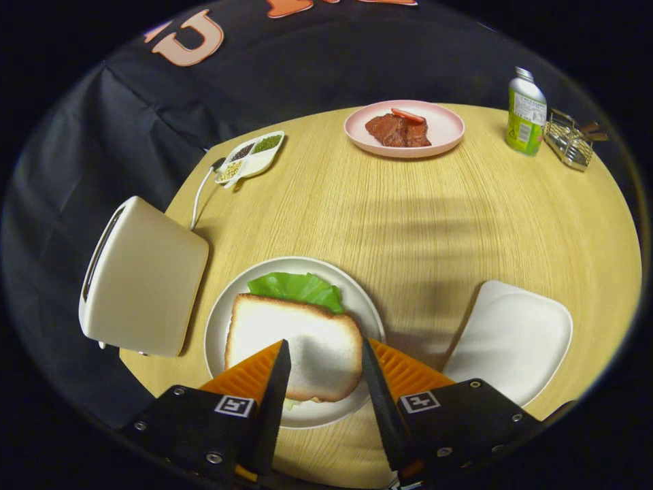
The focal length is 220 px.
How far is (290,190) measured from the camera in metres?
0.34

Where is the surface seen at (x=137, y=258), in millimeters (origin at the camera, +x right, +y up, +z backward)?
(-225, -15, -195)

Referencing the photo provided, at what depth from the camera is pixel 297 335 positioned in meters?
0.17

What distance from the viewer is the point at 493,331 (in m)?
0.14

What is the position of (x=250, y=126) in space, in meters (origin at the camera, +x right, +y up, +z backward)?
(-0.296, 0.541, -0.728)

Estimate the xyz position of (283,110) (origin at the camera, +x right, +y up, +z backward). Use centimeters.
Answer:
(-14.1, 51.4, -60.5)

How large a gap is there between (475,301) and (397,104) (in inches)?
16.81

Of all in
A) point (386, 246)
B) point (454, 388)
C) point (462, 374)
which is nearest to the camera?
point (454, 388)

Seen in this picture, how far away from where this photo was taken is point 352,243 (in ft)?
0.83

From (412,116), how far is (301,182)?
226 millimetres

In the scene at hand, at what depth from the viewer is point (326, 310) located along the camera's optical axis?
0.595 feet

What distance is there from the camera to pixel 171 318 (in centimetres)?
23.3

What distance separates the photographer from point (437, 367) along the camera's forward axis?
156mm

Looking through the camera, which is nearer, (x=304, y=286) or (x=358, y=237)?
(x=304, y=286)

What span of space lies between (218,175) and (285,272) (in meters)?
0.35

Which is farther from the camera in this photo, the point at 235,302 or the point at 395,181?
the point at 395,181

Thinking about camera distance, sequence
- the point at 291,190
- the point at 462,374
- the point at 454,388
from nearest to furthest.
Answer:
the point at 454,388 → the point at 462,374 → the point at 291,190

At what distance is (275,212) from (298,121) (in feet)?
1.13

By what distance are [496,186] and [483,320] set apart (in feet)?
0.63

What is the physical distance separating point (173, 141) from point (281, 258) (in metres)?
0.91

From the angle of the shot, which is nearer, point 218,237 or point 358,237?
point 358,237

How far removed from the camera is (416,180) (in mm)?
264

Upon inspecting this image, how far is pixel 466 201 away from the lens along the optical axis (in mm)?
223
